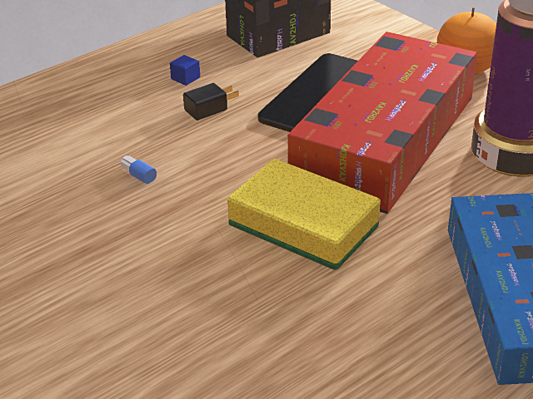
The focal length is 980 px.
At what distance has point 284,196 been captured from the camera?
33.33 inches

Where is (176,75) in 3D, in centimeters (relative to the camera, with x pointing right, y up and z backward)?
(-9.8, 13.5, -106.0)

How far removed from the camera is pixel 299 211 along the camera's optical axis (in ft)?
2.721

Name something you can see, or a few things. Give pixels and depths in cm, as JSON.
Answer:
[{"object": "charger", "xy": [207, 100], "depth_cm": 99.5}, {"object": "cube", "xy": [185, 70], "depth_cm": 104.6}]

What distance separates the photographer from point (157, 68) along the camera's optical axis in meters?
1.091

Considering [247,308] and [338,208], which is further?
[338,208]

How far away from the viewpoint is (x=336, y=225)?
2.668ft

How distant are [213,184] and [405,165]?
17.9 cm

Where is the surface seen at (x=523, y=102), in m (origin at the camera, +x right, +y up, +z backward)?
(0.228, 0.086, -0.869)

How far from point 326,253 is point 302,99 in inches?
10.08

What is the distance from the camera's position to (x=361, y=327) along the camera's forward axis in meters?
0.761

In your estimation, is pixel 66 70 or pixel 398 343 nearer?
pixel 398 343

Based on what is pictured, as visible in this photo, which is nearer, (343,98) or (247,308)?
(247,308)

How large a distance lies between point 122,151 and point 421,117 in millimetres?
292

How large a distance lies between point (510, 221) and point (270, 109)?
30.2 centimetres

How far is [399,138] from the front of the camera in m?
0.870

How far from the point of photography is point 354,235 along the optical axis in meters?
0.820

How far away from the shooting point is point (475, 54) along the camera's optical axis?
3.247 feet
